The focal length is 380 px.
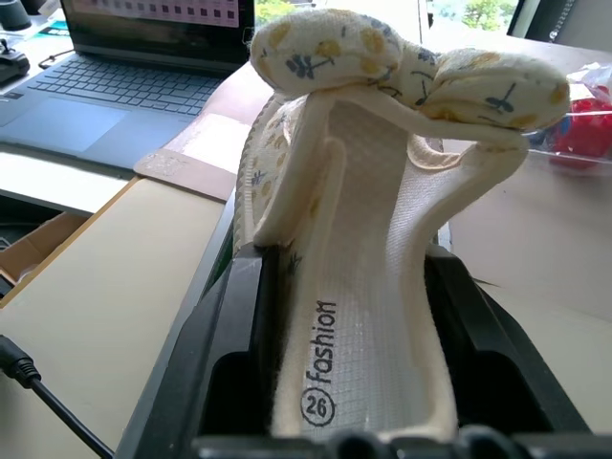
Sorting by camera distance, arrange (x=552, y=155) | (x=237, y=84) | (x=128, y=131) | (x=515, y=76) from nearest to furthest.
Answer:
(x=515, y=76)
(x=552, y=155)
(x=237, y=84)
(x=128, y=131)

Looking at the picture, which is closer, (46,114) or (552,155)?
(552,155)

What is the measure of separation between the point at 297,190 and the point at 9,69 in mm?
671

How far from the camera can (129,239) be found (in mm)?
223

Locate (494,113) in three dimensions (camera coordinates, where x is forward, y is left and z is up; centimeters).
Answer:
(6.5, -3.3, 2.1)

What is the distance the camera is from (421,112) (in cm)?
7.1

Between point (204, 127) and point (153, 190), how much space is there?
0.266 ft

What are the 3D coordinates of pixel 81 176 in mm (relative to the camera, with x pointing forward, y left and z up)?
(393, 237, 58)

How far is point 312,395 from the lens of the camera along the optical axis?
0.066 meters

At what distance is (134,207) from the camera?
0.799 feet

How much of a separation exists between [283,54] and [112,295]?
0.174 meters

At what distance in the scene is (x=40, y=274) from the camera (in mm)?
207

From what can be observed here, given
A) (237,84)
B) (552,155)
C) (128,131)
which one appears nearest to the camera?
(552,155)

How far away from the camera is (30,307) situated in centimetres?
19.2

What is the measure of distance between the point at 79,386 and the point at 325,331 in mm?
148

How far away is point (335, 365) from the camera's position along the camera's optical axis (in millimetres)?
68

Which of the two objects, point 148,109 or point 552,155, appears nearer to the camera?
point 552,155

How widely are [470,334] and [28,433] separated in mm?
182

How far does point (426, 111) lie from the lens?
71 mm

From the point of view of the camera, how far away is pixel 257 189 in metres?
0.113

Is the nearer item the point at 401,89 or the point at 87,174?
the point at 401,89

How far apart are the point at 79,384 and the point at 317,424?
0.149 meters

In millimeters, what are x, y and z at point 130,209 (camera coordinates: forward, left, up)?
(242, 114, 14)
